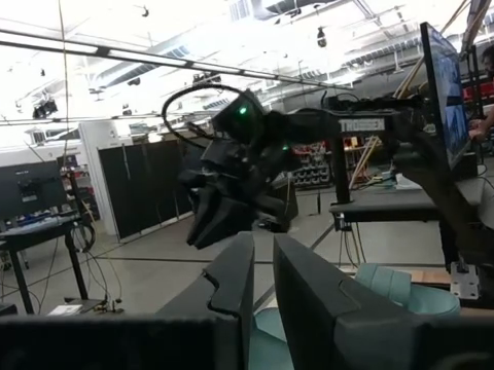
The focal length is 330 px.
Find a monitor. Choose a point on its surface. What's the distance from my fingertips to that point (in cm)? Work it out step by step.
Where the fingertips would meet: at (263, 246), depth ≈ 11.0 cm
Monitor: at (20, 189), depth ≈ 276.8 cm
Ahead = object depth - fingertip depth = 276.8 - 11.0 = 265.8 cm
Right of the fingertips ≈ -178.7 cm
Down from the fingertips ≈ -0.9 cm
Distance = sqrt(ahead^2 + right^2 + down^2) = sqrt(265.8^2 + (-178.7)^2 + (-0.9)^2) = 320.3 cm
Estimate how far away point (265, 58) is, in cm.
476.9
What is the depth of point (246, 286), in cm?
7.0
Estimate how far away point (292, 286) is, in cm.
7.9
